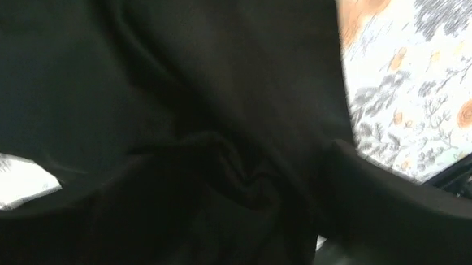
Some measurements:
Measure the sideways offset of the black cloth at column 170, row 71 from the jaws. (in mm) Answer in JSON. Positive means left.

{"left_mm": 39}

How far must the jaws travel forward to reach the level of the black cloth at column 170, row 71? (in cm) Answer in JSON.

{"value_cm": 3.4}

